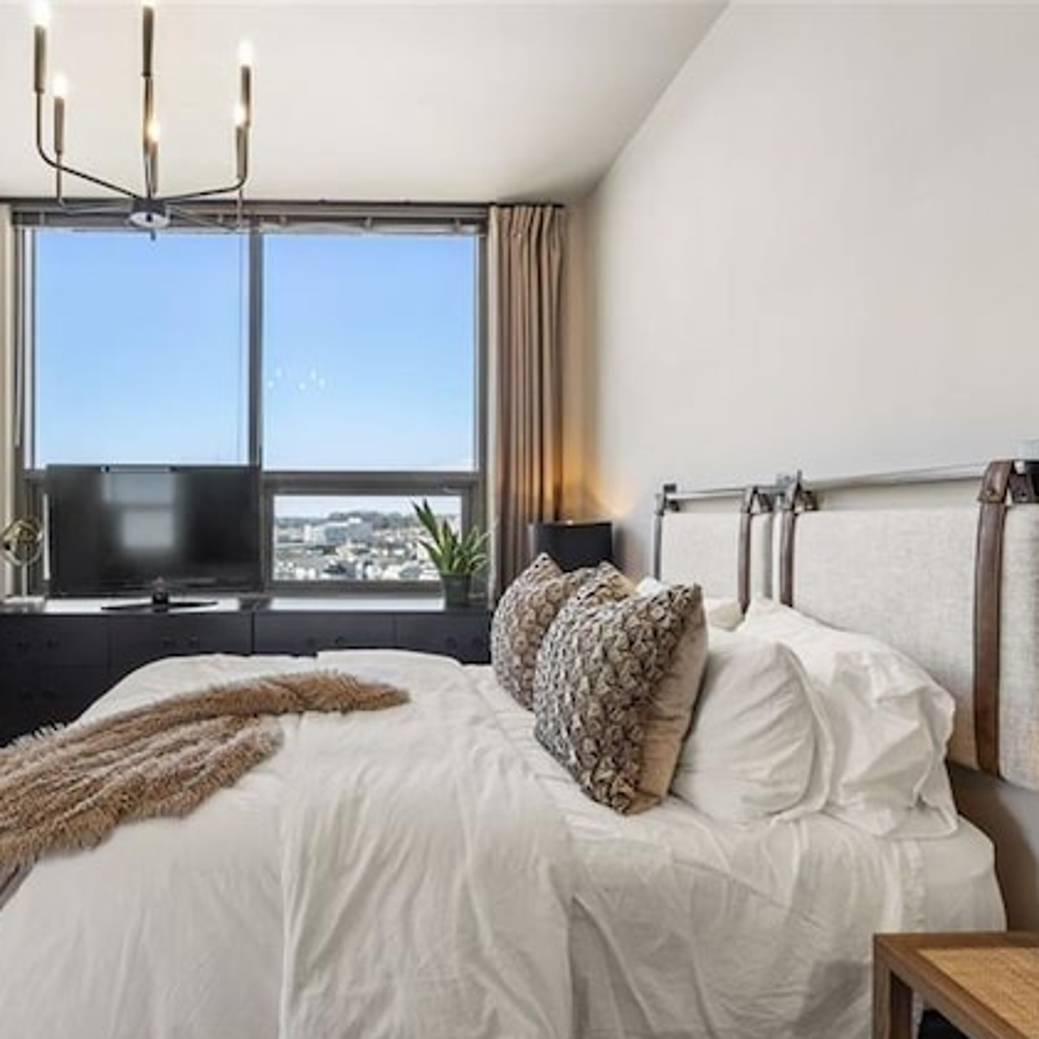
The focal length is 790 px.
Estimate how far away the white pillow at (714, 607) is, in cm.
194.5
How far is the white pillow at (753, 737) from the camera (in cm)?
139.9
